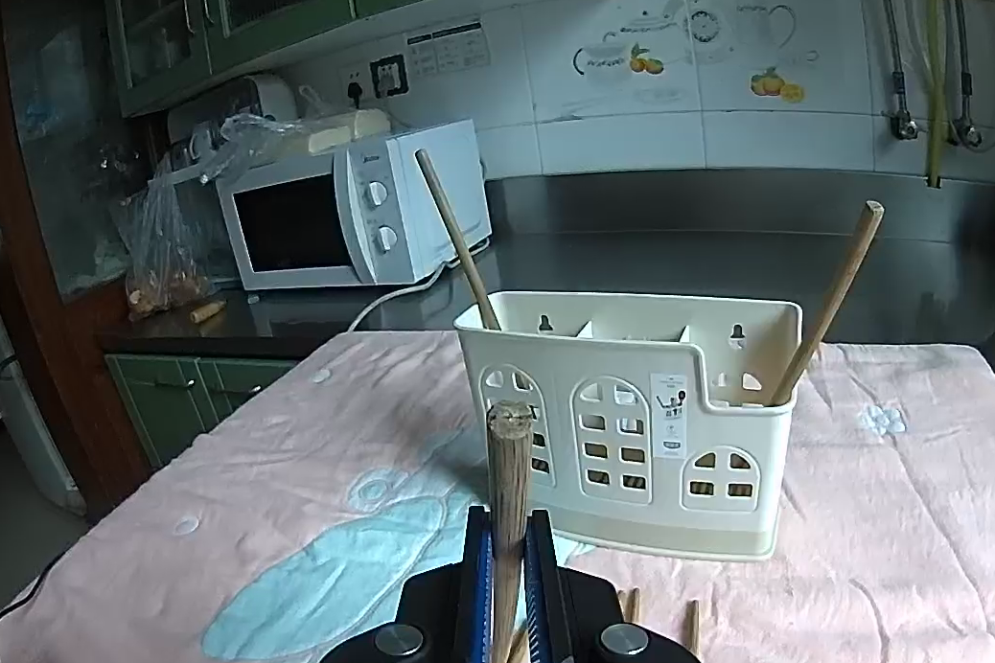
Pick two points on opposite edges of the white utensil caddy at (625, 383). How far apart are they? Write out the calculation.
Physical span ≈ 15.7 cm
Endpoints: (618, 547), (629, 295)
Span in pixels = sqrt((629 - 618)^2 + (547 - 295)^2) = 252 px
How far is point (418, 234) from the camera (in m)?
0.936
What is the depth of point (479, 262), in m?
1.064
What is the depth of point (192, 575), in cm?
38.6
